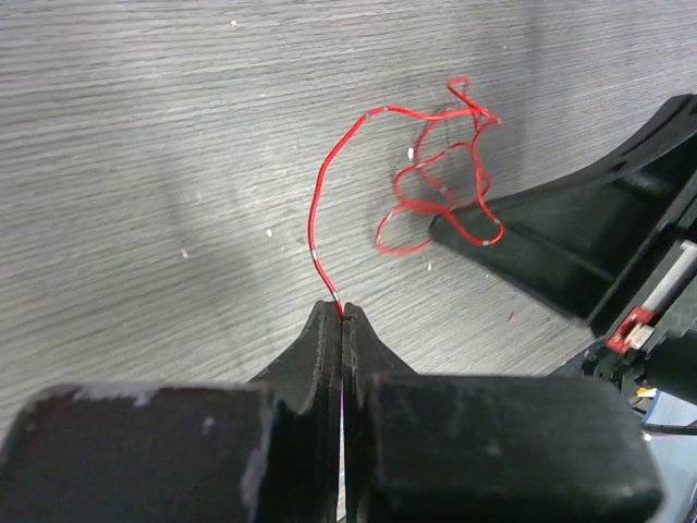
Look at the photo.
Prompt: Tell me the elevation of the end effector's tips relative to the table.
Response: The tips are 4.5 cm up.

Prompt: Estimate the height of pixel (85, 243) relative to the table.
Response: Its height is 0.0 cm.

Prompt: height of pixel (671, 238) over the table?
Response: It's 9.9 cm up.

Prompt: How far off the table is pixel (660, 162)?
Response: Its height is 8.8 cm.

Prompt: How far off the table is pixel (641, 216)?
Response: It's 8.4 cm up.

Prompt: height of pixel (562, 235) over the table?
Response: Its height is 6.1 cm.

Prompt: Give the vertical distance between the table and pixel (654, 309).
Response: It's 9.9 cm up.

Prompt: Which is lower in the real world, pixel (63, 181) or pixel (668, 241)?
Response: It's pixel (63, 181).

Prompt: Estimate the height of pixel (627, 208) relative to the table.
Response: It's 8.0 cm up.

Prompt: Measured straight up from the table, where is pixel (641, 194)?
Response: It's 8.4 cm up.

